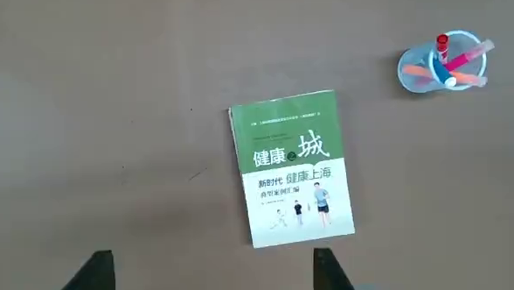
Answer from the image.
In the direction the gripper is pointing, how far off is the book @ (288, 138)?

16 in

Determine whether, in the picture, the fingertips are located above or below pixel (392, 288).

Above

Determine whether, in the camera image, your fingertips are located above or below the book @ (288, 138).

Below

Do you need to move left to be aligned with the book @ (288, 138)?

No

